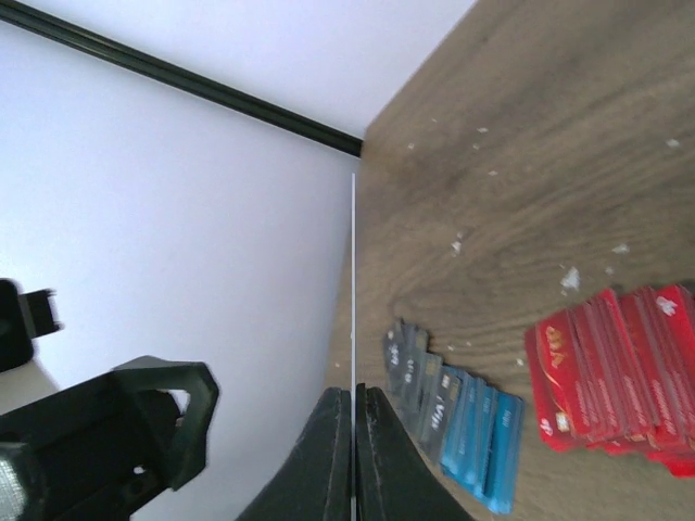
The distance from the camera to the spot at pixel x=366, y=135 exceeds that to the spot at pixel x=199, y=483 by 21.1 cm.
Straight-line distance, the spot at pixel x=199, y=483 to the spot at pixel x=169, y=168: 55.0 cm.
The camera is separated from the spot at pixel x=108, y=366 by 67.1 cm.
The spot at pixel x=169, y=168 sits 78.5 cm from the camera.
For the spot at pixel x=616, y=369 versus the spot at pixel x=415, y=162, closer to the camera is the spot at pixel x=616, y=369.
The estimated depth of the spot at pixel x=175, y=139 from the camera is 80.1 cm.
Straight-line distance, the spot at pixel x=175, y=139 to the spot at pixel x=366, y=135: 38.1 cm.
